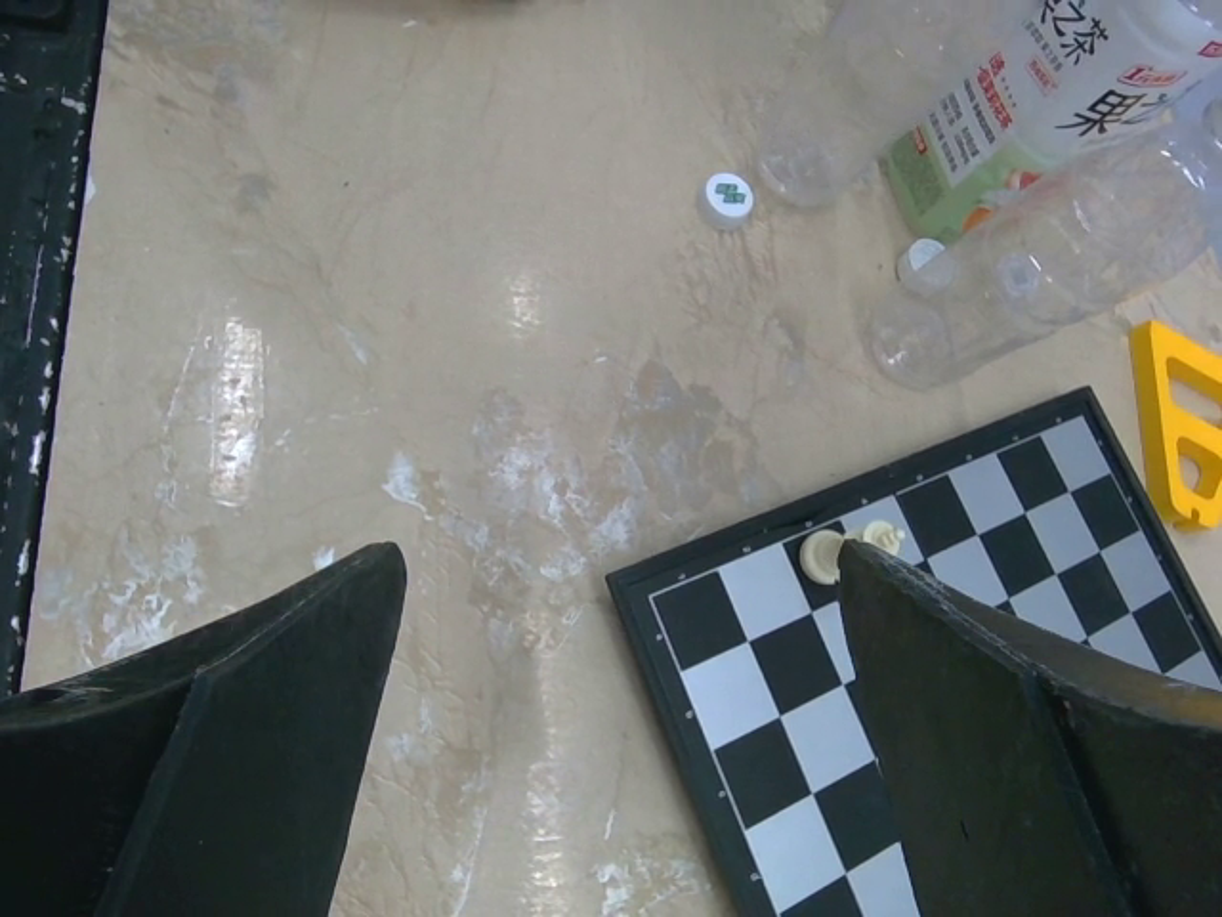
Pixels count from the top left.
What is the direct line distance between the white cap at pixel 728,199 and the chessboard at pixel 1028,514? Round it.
24 centimeters.
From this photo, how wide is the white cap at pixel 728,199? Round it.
3 centimeters.
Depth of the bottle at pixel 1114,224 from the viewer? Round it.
29 centimeters.
